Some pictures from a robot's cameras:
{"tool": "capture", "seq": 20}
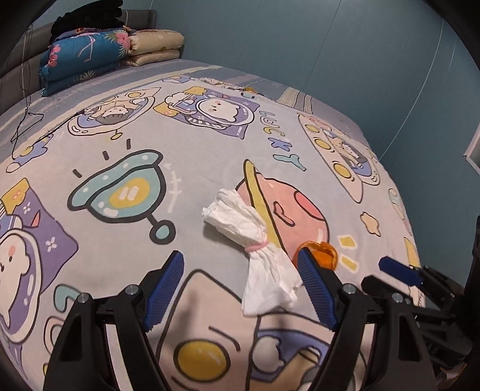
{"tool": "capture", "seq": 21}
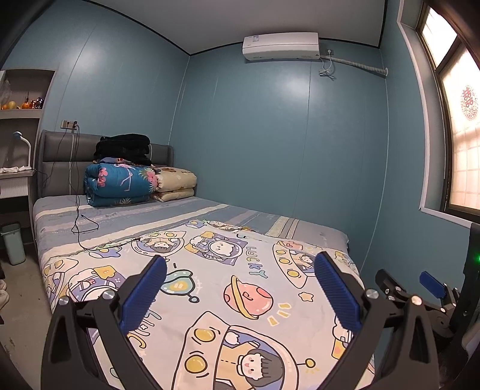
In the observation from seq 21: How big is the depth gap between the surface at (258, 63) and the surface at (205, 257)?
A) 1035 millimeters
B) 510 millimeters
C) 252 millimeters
A)
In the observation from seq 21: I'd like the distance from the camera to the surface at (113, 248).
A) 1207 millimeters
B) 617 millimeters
B)
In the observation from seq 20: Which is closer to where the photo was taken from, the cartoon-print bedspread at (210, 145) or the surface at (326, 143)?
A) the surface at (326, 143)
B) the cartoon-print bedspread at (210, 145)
B)
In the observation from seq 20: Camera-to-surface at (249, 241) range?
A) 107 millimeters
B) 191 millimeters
B)
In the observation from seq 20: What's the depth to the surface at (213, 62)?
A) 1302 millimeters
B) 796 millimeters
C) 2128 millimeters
A)
